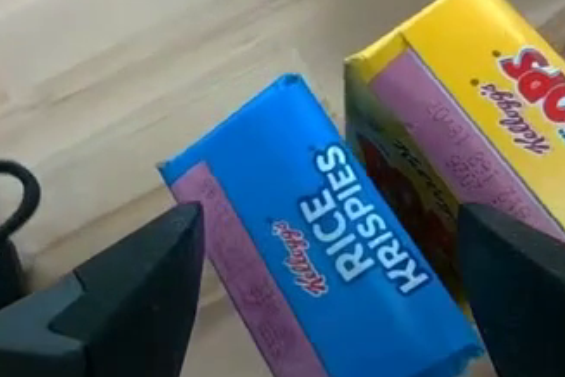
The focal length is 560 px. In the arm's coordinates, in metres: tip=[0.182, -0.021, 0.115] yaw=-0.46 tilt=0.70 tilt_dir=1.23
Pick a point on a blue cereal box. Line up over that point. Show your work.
Blue cereal box: pixel (361, 332)
Where the gripper would land: (339, 241)
Offset right in the picture ≈ 0.004 m
Offset up in the picture ≈ -0.018 m
Picture right, in the arm's axes = (cos(yaw), sin(yaw)) = (cos(-0.46), sin(-0.46)) = (0.896, -0.444)
Picture up, in the arm's axes = (-sin(yaw), cos(yaw)) = (0.444, 0.896)
Move = offset right · picture right + offset up · picture up = 0.004 · (0.896, -0.444) + (-0.018) · (0.444, 0.896) = (-0.004, -0.018) m
Goal = tip + move = (0.182, -0.021) + (-0.004, -0.018) = (0.178, -0.039) m
Length of the move = √((-0.004)² + (-0.018)²) = 0.018 m
Lined up before the move (within 0.02 m)? 0.018 < 0.02, so yes
